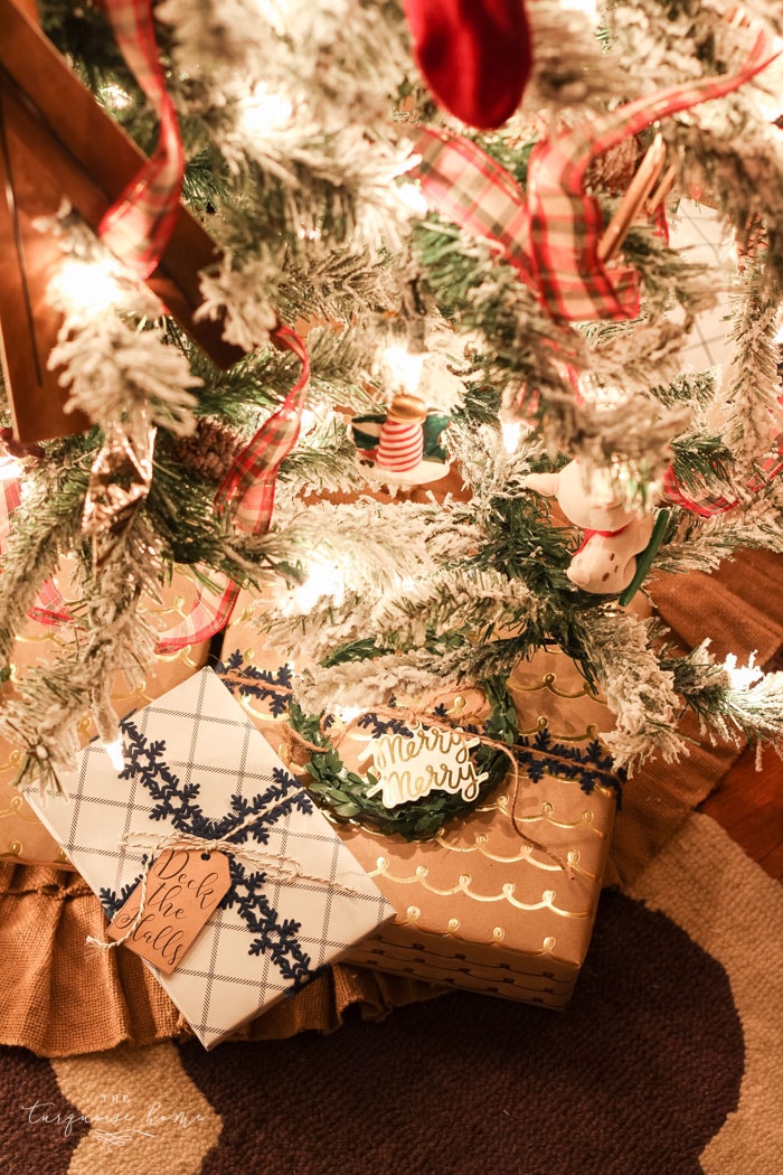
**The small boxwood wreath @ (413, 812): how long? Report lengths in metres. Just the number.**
0.149

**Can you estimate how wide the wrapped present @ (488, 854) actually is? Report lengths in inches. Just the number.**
10.3

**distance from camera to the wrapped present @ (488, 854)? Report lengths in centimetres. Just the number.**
86.3

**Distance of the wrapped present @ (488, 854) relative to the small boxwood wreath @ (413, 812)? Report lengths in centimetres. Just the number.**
6.5

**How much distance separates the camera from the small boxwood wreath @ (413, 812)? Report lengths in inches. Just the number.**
33.6

